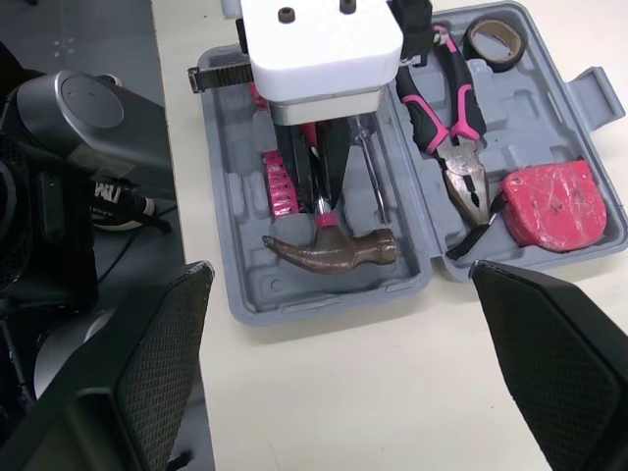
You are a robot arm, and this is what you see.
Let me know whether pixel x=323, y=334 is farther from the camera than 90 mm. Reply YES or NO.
YES

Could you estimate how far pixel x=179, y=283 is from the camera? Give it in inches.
Approx. 3.2 in

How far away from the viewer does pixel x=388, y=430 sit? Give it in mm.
Approx. 214 mm

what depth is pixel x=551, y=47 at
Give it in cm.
Approx. 29.1 cm

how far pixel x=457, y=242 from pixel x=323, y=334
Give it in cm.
Approx. 10.0 cm

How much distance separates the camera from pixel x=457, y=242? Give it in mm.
Approx. 236 mm

